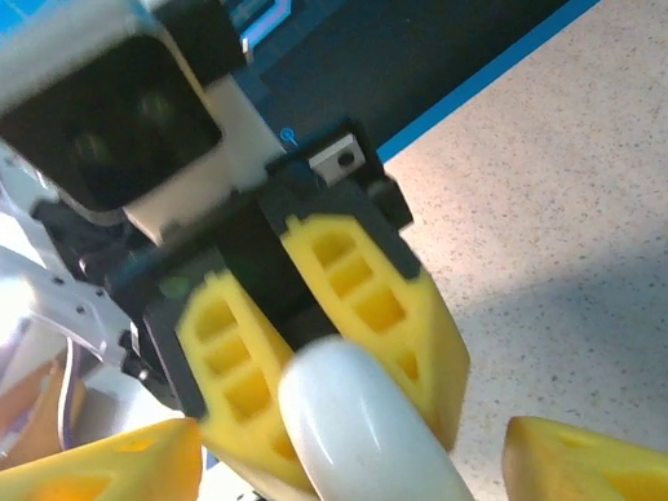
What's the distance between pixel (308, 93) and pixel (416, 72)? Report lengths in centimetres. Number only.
14.3
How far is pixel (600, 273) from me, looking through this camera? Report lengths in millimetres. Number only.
346
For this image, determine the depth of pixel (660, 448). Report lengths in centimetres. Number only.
25.7
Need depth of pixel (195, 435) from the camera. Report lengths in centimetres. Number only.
9.1
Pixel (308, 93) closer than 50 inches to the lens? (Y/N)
Y
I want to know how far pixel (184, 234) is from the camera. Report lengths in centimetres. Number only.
15.7
